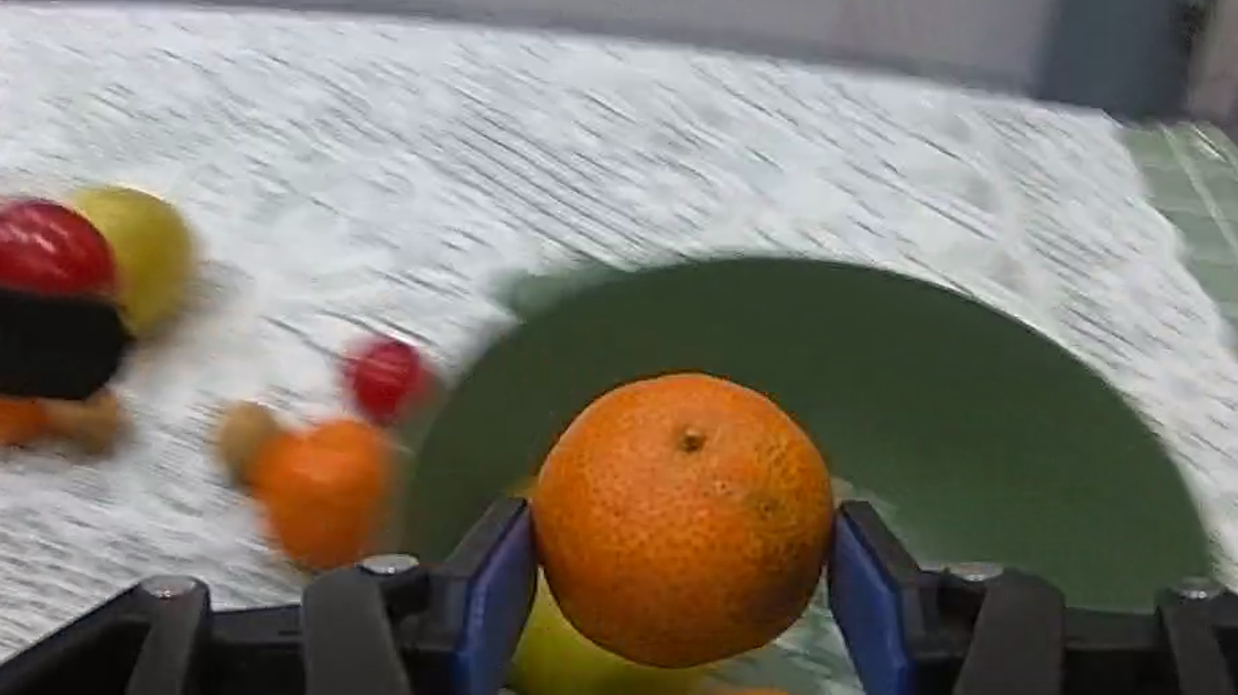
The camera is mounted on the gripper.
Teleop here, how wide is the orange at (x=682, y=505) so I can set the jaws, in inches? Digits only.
1.6
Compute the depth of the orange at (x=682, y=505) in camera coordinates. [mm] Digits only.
130
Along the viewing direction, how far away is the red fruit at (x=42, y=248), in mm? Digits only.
152
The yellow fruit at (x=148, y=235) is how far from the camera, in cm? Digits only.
32.9
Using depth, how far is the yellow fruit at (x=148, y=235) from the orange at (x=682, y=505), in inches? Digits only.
11.1
